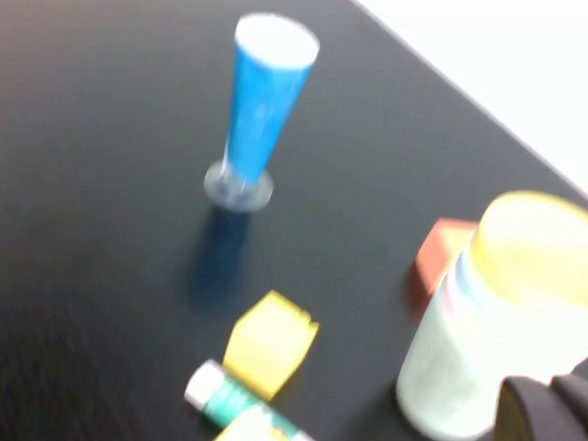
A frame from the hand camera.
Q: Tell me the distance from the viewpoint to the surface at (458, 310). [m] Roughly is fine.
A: The depth is 0.29 metres.
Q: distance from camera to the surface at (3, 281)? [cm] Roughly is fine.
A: About 35 centimetres.
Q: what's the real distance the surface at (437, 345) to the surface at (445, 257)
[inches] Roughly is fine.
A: Around 5 inches.
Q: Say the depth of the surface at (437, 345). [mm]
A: Maybe 309 millimetres.
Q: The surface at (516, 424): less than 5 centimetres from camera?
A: No.
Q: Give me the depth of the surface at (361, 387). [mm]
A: 358 millimetres.
